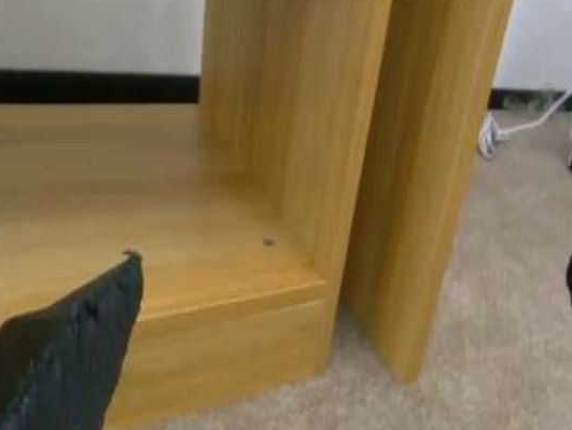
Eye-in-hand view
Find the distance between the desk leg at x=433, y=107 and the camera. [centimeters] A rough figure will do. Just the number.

51

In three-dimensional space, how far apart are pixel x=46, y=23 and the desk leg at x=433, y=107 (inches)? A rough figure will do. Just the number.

26

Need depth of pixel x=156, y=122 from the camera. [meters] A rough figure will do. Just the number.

0.72

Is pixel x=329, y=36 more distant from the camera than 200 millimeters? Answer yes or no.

Yes

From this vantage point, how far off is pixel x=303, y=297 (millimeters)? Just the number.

506

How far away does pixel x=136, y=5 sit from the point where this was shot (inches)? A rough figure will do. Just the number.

37

